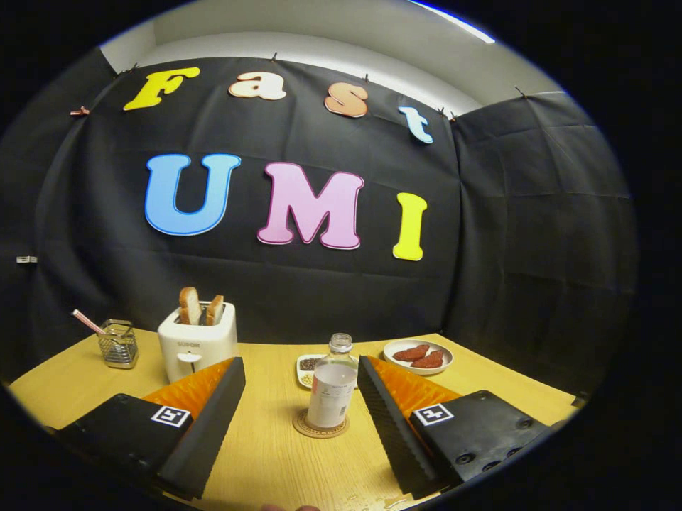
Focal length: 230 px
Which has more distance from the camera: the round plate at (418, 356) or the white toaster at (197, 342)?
round plate
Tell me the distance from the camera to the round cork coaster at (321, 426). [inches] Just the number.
10.3
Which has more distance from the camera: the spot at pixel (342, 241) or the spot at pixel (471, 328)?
spot at pixel (471, 328)
